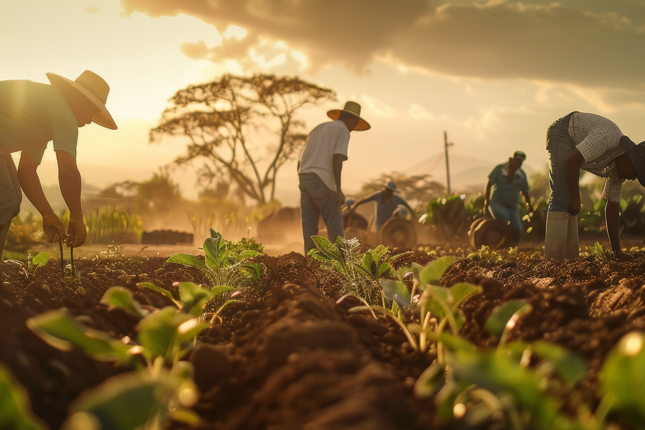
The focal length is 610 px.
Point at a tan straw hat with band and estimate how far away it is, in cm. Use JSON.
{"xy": [90, 92], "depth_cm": 372.4}
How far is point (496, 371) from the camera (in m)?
1.19
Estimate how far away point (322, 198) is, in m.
5.16
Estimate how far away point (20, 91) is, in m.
3.61
